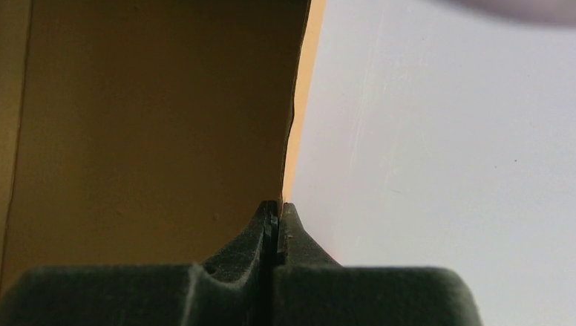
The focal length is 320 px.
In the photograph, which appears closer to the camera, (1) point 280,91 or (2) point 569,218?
(1) point 280,91

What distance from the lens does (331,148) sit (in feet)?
1.906

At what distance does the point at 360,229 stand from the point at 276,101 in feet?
1.533

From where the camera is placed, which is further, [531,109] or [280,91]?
[531,109]

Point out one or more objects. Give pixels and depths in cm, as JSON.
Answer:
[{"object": "cardboard wall", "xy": [153, 120], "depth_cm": 19.0}]

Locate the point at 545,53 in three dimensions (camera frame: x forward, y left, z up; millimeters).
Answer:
(483, -392, 168)

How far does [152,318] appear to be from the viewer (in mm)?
30

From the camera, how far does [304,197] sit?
1.989 ft

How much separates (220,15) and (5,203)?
18.1 centimetres

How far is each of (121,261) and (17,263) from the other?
0.075 metres

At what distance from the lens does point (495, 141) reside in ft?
1.692

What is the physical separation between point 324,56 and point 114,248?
46.3 centimetres

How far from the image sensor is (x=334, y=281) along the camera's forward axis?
3.2cm

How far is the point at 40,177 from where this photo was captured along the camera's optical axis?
203mm

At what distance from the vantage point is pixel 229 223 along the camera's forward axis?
186mm

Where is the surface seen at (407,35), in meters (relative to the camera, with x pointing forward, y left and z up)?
(0.525, -0.195, 0.209)

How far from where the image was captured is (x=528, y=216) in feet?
1.708

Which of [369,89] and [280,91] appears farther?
[369,89]
